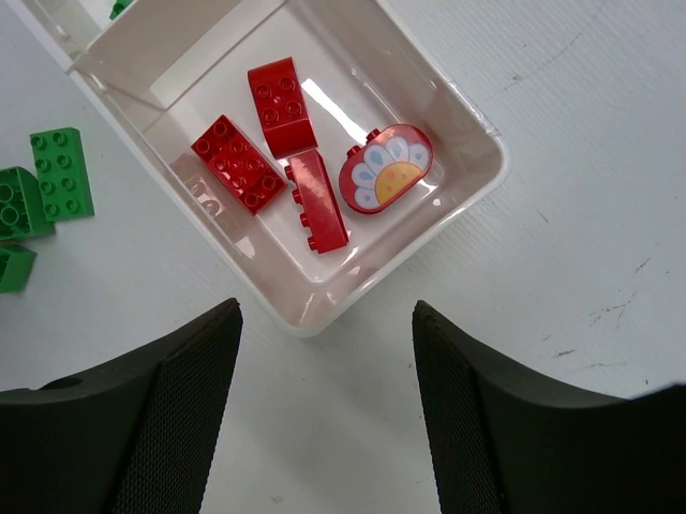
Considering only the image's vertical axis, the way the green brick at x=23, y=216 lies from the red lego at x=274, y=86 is down.
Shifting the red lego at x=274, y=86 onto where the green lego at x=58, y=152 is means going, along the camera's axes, 15.9 cm left, 3.6 cm down and 2.4 cm forward.
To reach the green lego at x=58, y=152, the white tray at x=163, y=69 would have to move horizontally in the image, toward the left.
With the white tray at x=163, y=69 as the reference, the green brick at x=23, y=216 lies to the left in the picture.
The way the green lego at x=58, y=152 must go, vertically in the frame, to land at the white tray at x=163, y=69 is up.
